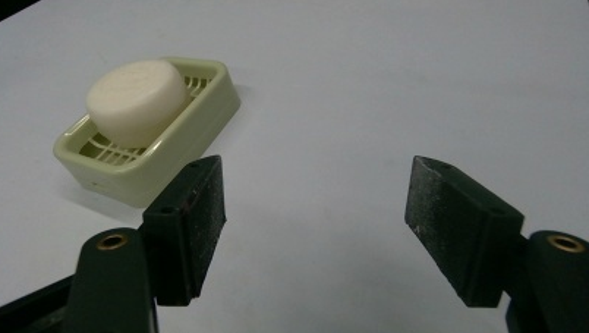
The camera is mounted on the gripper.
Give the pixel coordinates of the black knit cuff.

The camera can't see the black knit cuff from here.

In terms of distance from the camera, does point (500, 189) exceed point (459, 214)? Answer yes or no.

Yes.

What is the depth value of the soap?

I'd estimate 195 mm.

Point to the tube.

I don't see a tube.

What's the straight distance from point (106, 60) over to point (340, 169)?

That's roughly 314 mm.

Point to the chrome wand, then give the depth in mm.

I can't tell, because I don't see any chrome wand.

